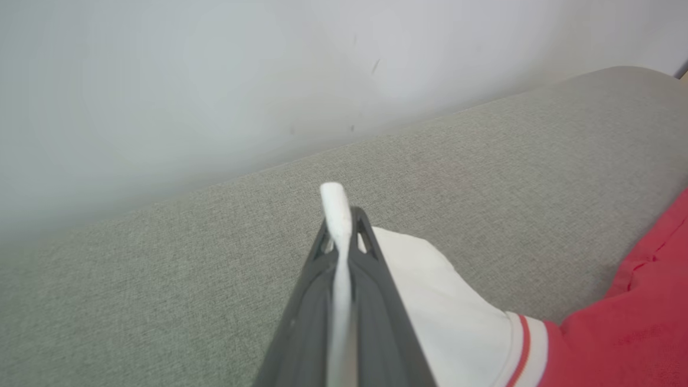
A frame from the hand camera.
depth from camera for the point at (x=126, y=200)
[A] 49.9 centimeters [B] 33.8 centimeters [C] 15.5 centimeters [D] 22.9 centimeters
B
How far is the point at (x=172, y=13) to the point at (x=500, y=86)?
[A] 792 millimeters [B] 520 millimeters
B
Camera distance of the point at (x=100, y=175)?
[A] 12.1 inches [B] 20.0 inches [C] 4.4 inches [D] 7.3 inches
A
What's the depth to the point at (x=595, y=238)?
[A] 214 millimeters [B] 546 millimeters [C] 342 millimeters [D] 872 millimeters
A
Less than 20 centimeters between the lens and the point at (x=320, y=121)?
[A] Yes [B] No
B
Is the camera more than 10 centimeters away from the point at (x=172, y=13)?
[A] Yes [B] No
A
